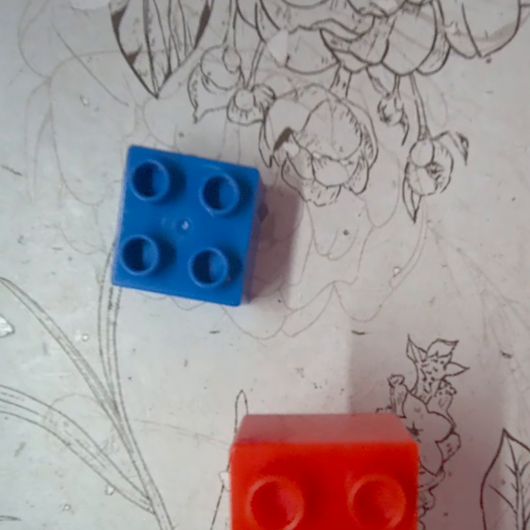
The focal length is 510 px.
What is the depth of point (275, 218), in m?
0.140
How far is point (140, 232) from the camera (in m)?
0.120
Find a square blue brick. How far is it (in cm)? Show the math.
Position in the image: (192, 200)
Edge pixels: (121, 215), (253, 237)
Size in the image = √((253 - 121)² + (237 - 215)²) = 134 px
Actual size ≈ 3.1 cm
Depth = focal length × actual size / size in the image = 510 × 3.1 / 134 = 11.8 cm
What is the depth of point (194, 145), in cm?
13.8
